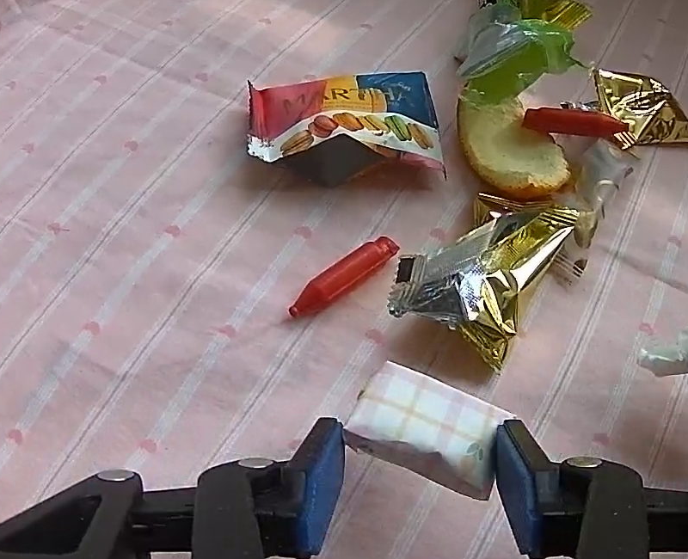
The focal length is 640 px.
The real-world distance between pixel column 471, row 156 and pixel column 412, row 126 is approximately 2.9 centimetres.
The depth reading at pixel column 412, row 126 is 25.1 centimetres.
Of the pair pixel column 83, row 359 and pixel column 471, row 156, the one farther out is pixel column 471, row 156.
